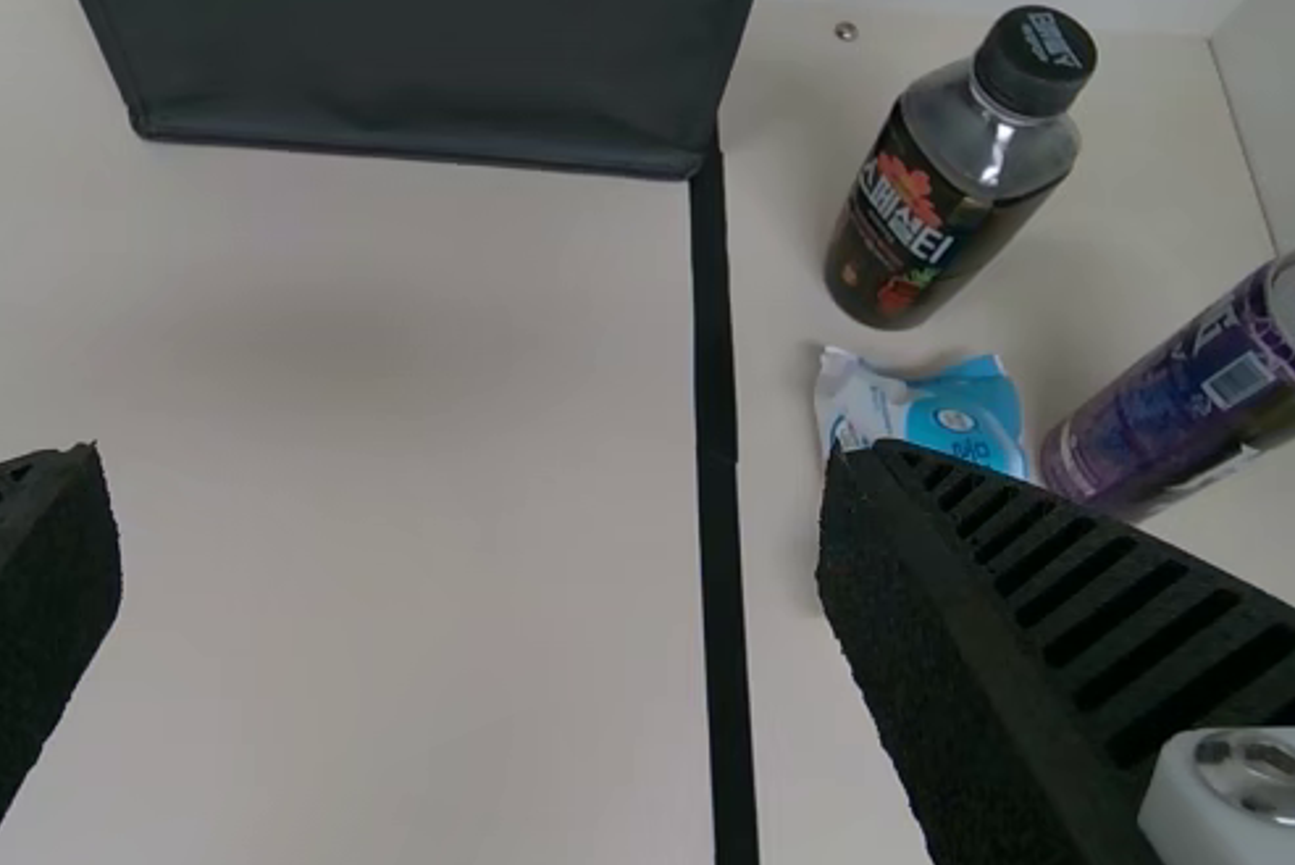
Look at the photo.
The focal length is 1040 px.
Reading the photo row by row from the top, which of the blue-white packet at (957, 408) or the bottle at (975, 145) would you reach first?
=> the bottle
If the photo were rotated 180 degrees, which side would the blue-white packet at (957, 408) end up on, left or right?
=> left
